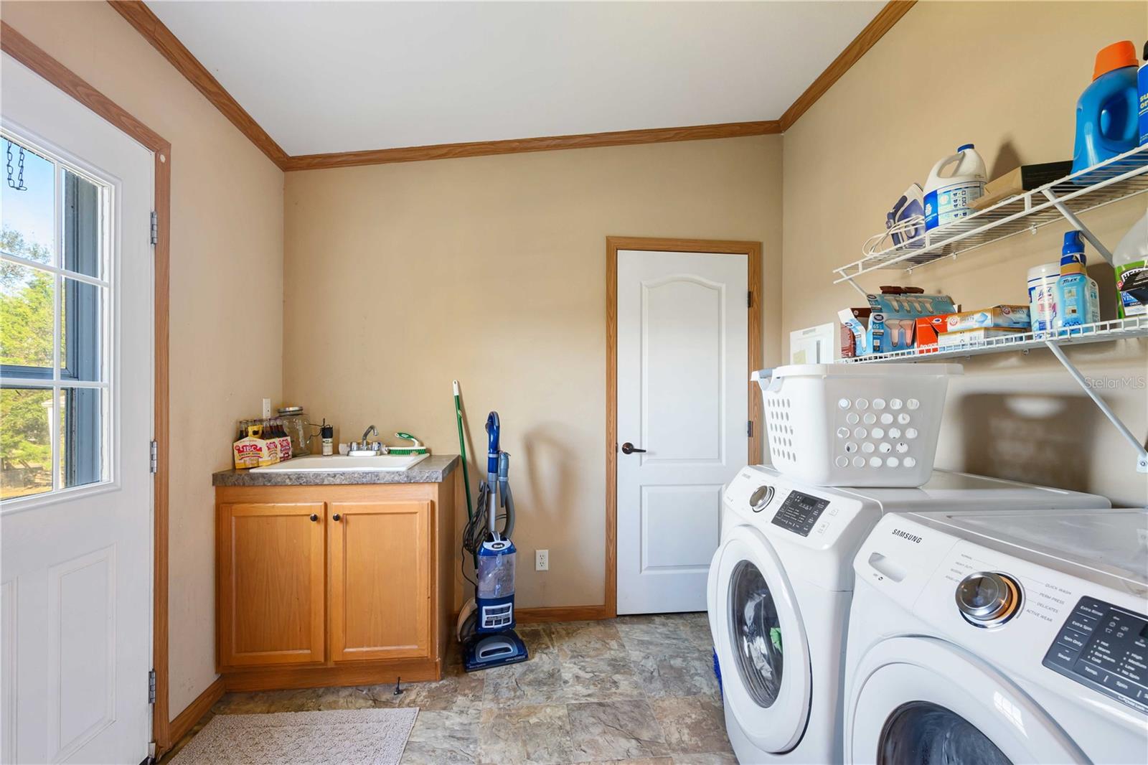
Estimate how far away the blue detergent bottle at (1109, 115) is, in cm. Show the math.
Edges: (1106, 46), (1106, 161)
Actual size ≈ 23.3 cm
Apparent size = 161 - 46 = 115 px
Focal length ≈ 510 px
Depth = focal length · actual size / apparent size = 510 · 23.3 / 115 = 103.3 cm
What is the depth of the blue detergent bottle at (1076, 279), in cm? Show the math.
Edges: (1076, 230), (1076, 326)
Actual size ≈ 20.9 cm
Apparent size = 326 - 230 = 96 px
Depth = focal length · actual size / apparent size = 510 · 20.9 / 96 = 111.0 cm
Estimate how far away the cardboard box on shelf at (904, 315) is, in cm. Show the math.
Edges: (870, 311), (955, 311)
Actual size ≈ 26.5 cm
Apparent size = 955 - 870 = 85 px
Depth = focal length · actual size / apparent size = 510 · 26.5 / 85 = 159.0 cm
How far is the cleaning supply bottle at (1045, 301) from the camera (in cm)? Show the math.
Edges: (1043, 264), (1043, 331)
Actual size ≈ 15.3 cm
Apparent size = 331 - 264 = 67 px
Depth = focal length · actual size / apparent size = 510 · 15.3 / 67 = 116.5 cm
